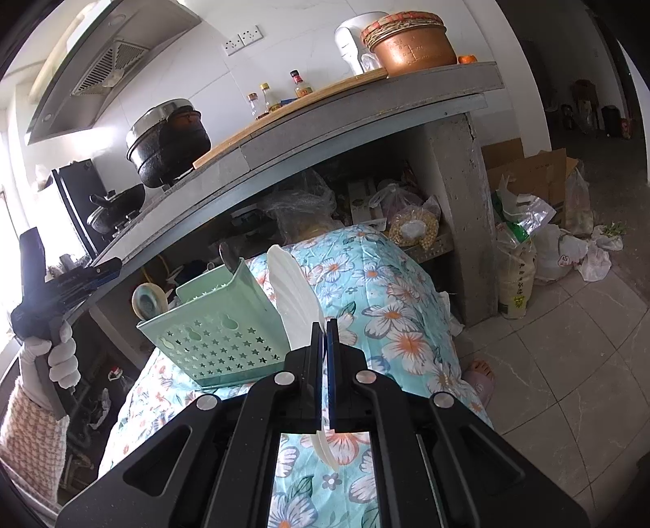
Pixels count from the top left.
Relative to the camera, pixel (251, 68) is deeper than pixel (456, 222) by 8 inches.
Measured from the camera, the farther of pixel (521, 214) and pixel (376, 83) is pixel (521, 214).
From the viewpoint of this photo, pixel (423, 240) is 23 inches away.
